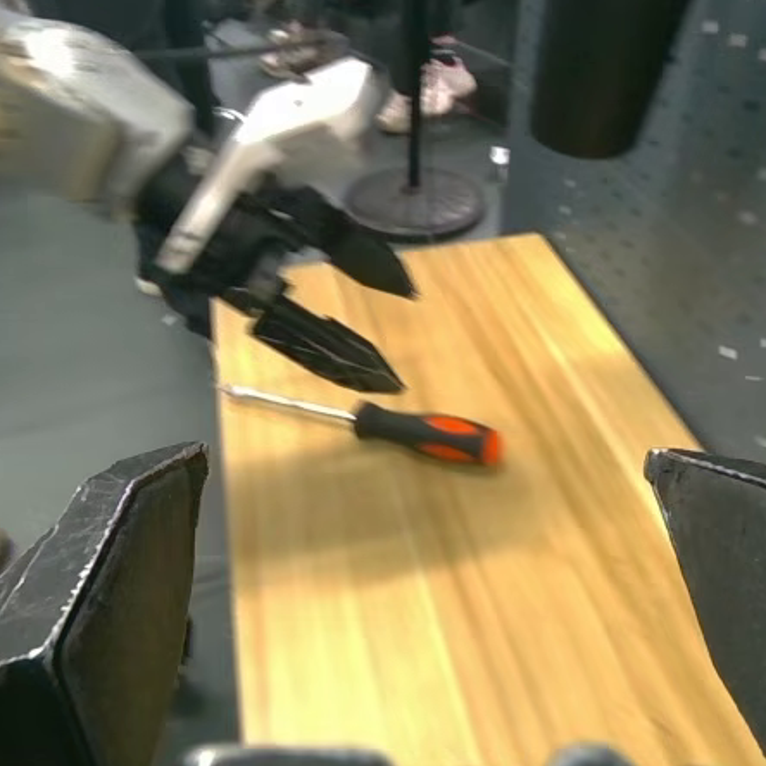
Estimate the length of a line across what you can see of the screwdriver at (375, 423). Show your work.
Physical span ≈ 17.6 cm
Edge pixels: (227, 394), (501, 449)
Span in pixels = √((501 − 227)² + (449 − 394)²) = 279 px
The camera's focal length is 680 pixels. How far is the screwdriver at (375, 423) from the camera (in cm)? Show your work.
Distance from the camera = focal length × physical span / span in pixels = 680 × 17.6 / 279 = 42.9 cm
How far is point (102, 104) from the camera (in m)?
0.279
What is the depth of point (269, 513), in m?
0.369
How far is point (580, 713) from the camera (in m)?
0.288
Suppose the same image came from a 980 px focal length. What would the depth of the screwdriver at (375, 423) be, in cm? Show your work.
Distance from the camera = focal length × physical span / span in pixels = 980 × 17.6 / 279 = 61.8 cm
